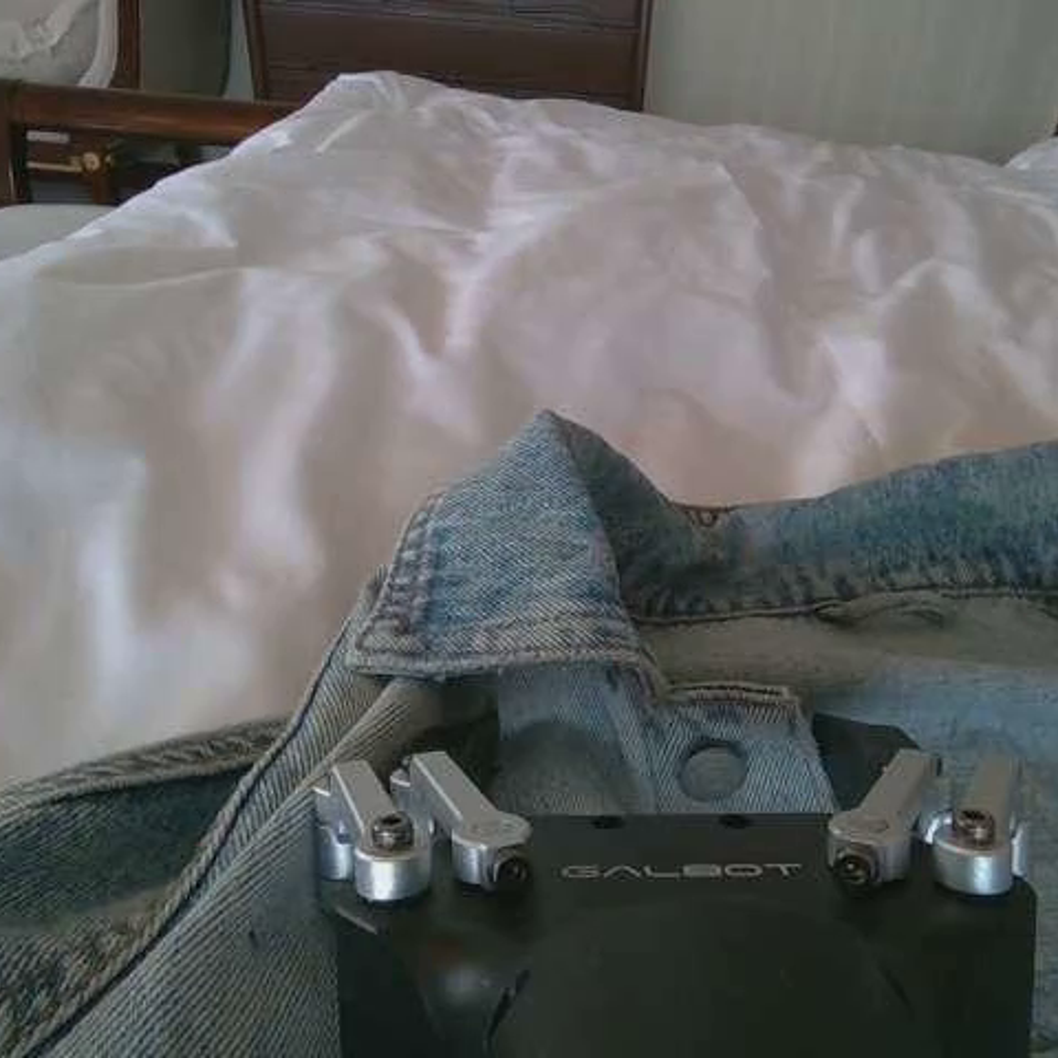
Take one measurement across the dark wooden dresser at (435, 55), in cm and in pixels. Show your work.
True size ≈ 113.1 cm
Endpoints: (252, 55), (646, 55)
Apparent size = 646 - 252 = 394 px
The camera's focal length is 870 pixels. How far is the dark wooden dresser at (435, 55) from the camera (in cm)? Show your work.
Distance from the camera = focal length · true size / apparent size = 870 · 113.1 / 394 = 249.7 cm
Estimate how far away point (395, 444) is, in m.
0.35
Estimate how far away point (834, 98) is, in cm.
304.2
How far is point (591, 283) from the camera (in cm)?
51.4
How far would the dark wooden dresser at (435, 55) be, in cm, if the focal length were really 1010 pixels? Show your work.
Distance from the camera = focal length · true size / apparent size = 1010 · 113.1 / 394 = 289.9 cm
